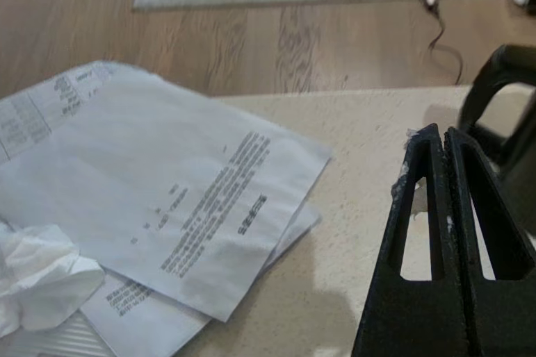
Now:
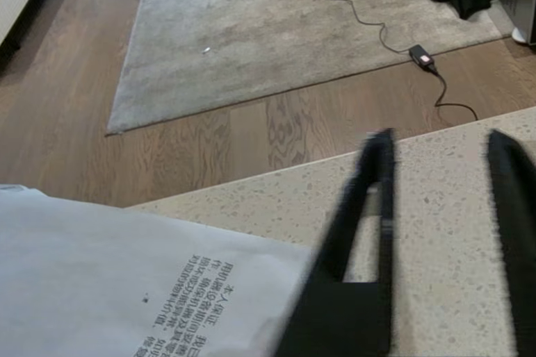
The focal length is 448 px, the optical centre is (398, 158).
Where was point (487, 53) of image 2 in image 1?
[487, 7]
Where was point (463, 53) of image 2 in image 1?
[466, 2]
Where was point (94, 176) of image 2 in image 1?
[120, 47]
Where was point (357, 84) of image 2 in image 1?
[366, 10]
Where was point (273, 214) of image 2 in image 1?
[294, 118]
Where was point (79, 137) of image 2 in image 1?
[108, 7]
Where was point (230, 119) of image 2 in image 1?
[247, 19]
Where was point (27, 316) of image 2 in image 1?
[161, 145]
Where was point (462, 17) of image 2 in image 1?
out of view
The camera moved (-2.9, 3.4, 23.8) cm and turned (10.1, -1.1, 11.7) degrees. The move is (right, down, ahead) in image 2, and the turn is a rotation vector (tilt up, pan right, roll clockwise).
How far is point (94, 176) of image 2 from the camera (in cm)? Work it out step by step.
In image 1: (120, 47)
Lens distortion: small
Without the rotation = (120, 47) rotated by (-10.1, 1.1, -11.7) degrees = (128, 184)
Disparity in x = 128 - 94 = 34 px
Pixels from centre = 128 - 398 = -270 px
Depth = (focal length * move right - pixels from centre * move ahead) / disparity = (448 * (-2.9) - (-270) * 23.8) / 34 = (-1299.2 - (-6426)) / 34 = 5126.8 / 34 = 150.8 cm
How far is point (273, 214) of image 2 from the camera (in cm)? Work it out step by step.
In image 1: (294, 118)
Lens distortion: small
Without the rotation = (294, 118) rotated by (-10.1, 1.1, -11.7) degrees = (305, 218)
Disparity in x = 305 - 273 = 32 px
Pixels from centre = 305 - 398 = -93 px
Depth = (focal length * move right - pixels from centre * move ahead) / disparity = (448 * (-2.9) - (-93) * 23.8) / 32 = (-1299.2 - (-2213.4)) / 32 = 914.2 / 32 = 28.6 cm
